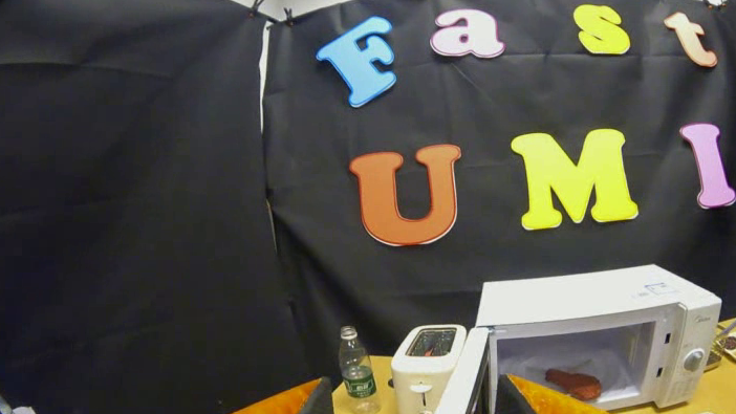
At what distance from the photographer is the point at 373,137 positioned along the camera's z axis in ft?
2.94

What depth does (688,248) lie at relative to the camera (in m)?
0.59

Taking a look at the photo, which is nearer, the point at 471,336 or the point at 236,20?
the point at 471,336

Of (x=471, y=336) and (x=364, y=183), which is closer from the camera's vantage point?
(x=471, y=336)

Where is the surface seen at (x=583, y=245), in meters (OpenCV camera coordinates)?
(0.546, 0.104, 0.722)

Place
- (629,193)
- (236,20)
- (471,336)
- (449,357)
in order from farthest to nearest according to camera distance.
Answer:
(236,20) → (629,193) → (449,357) → (471,336)

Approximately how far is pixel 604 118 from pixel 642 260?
453 mm

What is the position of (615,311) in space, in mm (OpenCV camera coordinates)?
(329, 156, 338)

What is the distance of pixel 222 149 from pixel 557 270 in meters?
0.94

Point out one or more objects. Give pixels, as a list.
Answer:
- white box-shaped microwave oven (600,333)

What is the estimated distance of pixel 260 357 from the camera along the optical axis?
30.56 inches

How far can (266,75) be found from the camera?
3.185ft

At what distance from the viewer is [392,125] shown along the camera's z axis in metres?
0.89

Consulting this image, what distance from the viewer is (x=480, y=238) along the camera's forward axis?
80.8 cm

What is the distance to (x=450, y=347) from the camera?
0.49 metres

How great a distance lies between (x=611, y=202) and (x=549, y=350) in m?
0.48

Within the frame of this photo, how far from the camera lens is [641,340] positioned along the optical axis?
36.5 centimetres

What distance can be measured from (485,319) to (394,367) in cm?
16.9
